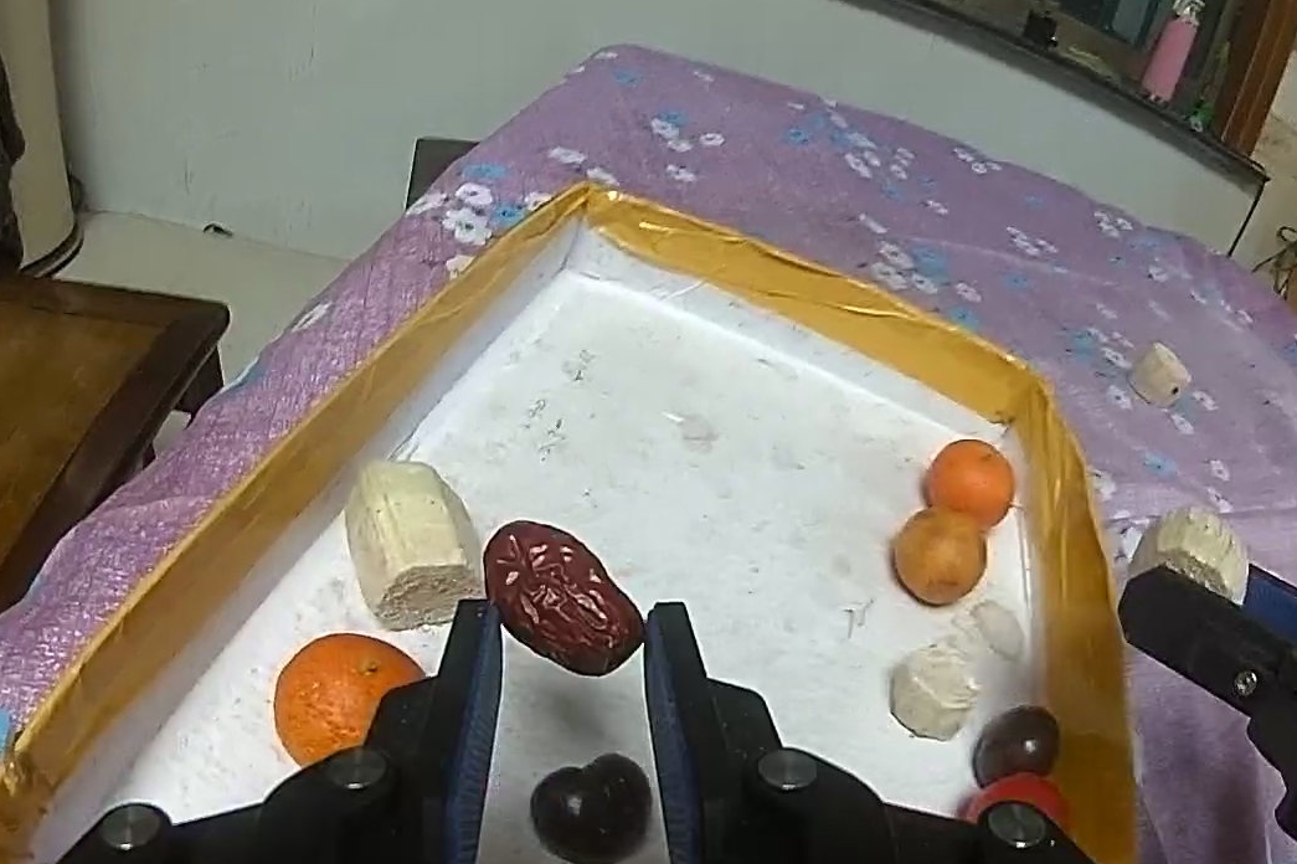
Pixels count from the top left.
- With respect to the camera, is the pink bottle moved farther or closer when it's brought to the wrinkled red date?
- Closer
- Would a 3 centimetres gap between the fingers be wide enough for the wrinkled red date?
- Yes
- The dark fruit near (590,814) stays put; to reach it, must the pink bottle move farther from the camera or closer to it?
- Closer
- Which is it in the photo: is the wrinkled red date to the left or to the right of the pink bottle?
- Left
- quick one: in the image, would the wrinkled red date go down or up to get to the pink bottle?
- Up
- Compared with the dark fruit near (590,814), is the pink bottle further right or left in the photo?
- Right
